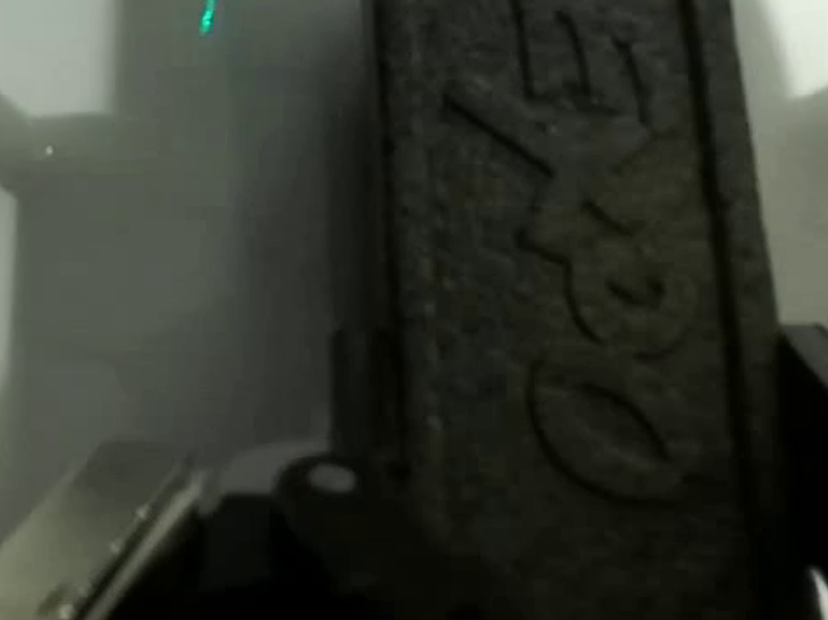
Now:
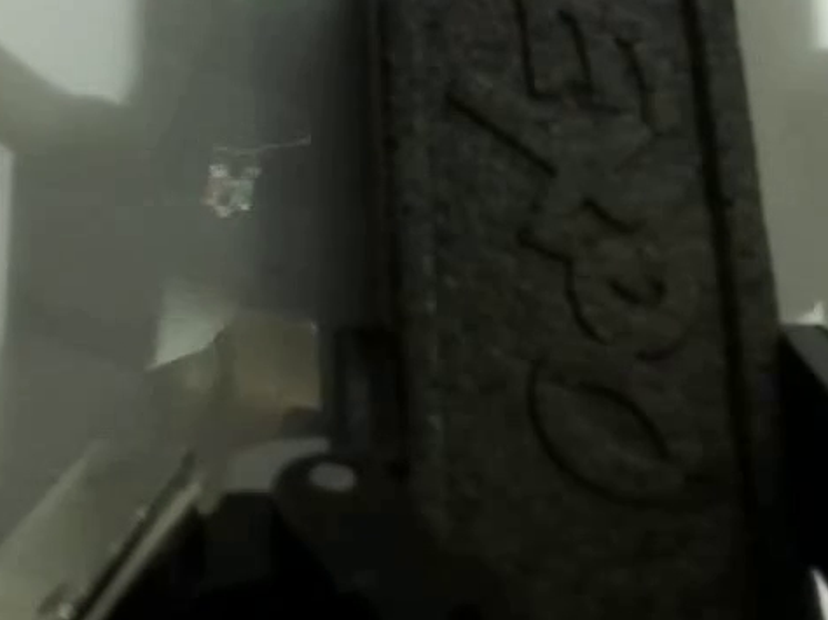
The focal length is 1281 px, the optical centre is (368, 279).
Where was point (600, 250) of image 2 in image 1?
moved
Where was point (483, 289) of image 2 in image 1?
moved
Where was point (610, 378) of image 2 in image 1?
moved
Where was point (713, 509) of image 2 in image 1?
moved
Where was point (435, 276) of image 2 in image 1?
moved
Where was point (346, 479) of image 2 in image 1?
on the gripper
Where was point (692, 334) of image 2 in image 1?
moved
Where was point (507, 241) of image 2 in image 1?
moved
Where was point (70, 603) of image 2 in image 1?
on the gripper
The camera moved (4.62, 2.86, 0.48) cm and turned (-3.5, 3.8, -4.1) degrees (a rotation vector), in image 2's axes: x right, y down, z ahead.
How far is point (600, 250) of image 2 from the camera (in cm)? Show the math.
Match in image 1: it moved, so can't triangulate
Depth by eye ≈ 15.5 cm
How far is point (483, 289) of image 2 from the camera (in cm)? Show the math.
Match in image 1: it moved, so can't triangulate
Depth by eye ≈ 15.3 cm
